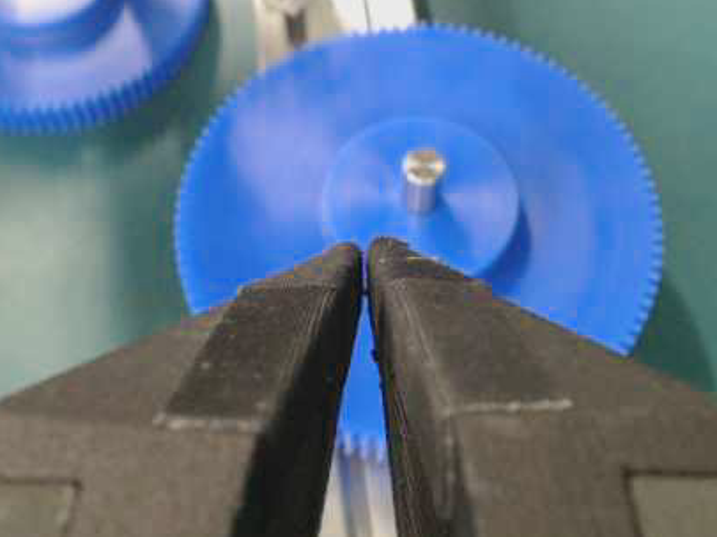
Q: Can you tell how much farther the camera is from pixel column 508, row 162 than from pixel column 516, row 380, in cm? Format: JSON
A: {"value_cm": 27.3}
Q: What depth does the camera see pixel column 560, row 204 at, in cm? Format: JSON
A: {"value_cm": 35.9}
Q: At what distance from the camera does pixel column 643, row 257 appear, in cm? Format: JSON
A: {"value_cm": 35.0}
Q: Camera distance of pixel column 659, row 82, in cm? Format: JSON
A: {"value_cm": 44.4}
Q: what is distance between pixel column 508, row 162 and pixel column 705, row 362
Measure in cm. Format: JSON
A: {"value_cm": 9.9}
